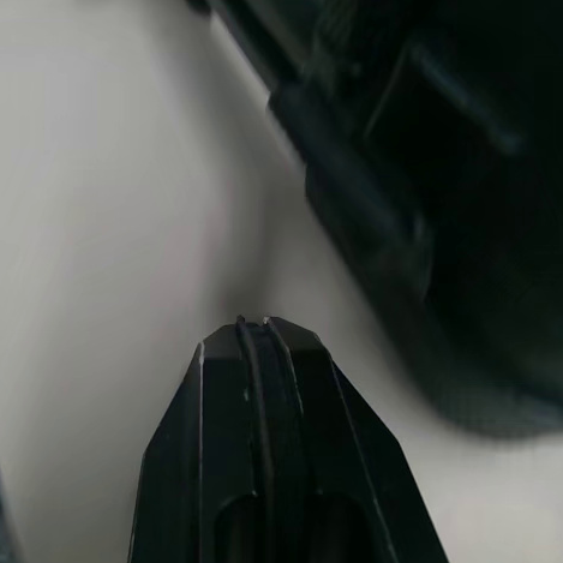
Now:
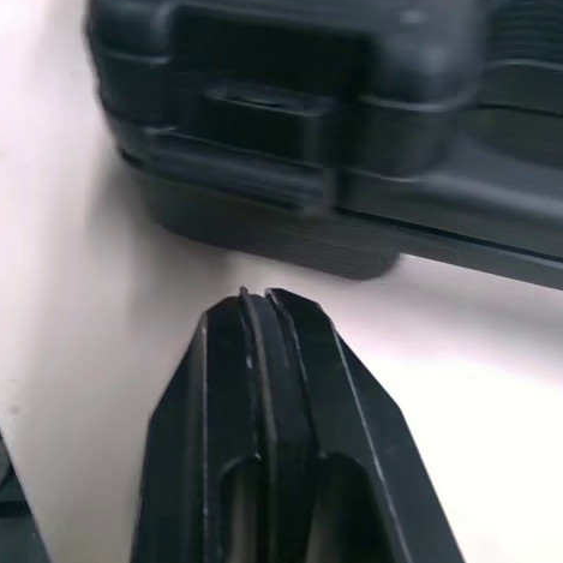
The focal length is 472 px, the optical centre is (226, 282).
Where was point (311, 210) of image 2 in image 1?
moved
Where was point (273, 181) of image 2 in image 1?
moved
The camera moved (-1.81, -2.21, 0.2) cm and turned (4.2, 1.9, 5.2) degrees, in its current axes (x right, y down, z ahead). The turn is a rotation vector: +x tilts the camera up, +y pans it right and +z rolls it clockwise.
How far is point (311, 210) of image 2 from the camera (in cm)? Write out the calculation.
In image 1: it moved, so can't triangulate
Estimated depth ≈ 8.3 cm
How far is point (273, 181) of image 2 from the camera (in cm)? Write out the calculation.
In image 1: it moved, so can't triangulate
Estimated depth ≈ 8.2 cm
